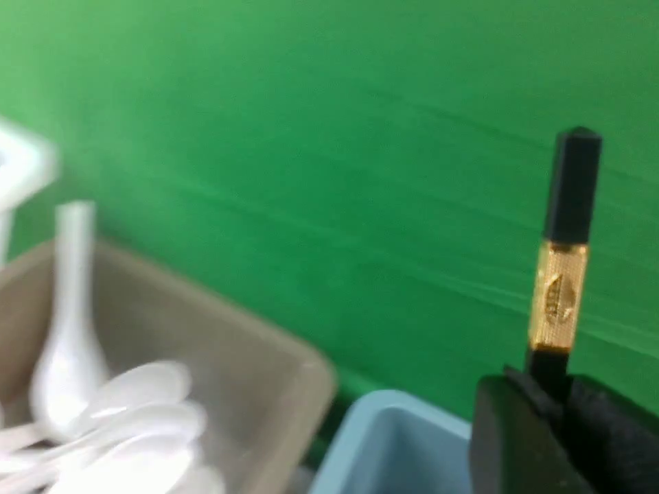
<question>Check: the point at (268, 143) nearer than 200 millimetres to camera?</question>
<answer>no</answer>
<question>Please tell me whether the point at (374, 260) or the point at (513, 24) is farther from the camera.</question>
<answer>the point at (374, 260)</answer>
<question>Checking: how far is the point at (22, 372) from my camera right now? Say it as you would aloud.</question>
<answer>four hundred twenty-nine millimetres</answer>
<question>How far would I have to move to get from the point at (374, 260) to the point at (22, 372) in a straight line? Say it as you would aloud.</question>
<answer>two hundred fifty-eight millimetres</answer>
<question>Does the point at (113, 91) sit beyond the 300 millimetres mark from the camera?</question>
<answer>yes</answer>
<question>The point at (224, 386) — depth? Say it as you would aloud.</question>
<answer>four hundred thirty-two millimetres</answer>
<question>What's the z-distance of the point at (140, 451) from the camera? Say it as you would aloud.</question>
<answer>three hundred eighty-seven millimetres</answer>
